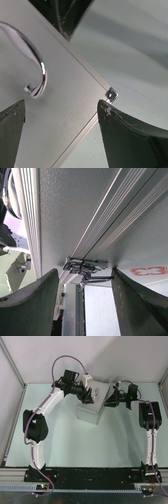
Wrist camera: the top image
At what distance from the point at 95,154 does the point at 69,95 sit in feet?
0.76

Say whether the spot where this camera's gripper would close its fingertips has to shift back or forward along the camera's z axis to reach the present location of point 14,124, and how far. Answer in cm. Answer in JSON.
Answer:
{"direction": "back", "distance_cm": 4.0}

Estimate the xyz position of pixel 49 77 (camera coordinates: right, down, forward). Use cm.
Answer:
(-4.1, -0.7, 17.8)

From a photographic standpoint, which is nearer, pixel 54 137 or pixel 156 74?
pixel 54 137

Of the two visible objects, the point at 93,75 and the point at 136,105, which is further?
the point at 136,105

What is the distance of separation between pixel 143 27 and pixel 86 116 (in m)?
0.38

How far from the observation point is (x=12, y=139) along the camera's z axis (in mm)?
103

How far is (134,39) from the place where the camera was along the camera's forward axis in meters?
0.45

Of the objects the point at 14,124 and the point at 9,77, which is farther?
the point at 9,77

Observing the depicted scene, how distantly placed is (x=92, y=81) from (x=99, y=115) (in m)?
0.07

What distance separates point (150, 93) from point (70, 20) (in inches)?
12.64

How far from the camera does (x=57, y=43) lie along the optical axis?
190 millimetres

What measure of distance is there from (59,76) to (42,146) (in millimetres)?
84

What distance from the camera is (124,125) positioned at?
0.09m

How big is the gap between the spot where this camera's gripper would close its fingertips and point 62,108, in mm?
33

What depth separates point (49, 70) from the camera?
0.18 meters

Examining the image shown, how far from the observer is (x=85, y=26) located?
394 mm

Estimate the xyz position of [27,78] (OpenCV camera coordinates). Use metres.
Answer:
(-0.065, -0.006, 0.166)

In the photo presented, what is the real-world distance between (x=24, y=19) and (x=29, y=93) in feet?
0.31

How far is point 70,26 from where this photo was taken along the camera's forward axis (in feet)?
0.71

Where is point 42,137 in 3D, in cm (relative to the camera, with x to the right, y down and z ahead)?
(-4.7, 6.1, 16.7)

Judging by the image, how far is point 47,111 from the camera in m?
0.17

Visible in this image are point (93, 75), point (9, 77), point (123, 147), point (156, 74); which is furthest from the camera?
point (156, 74)

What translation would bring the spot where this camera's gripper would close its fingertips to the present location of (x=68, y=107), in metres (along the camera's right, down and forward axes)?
(0.004, 0.009, 0.035)

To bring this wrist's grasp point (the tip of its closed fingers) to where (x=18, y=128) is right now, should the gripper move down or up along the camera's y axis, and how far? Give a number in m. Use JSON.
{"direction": "down", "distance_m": 0.018}

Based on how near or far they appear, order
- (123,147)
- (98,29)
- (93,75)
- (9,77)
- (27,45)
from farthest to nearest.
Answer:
(98,29), (93,75), (9,77), (27,45), (123,147)

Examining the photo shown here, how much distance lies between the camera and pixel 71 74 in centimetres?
19.1
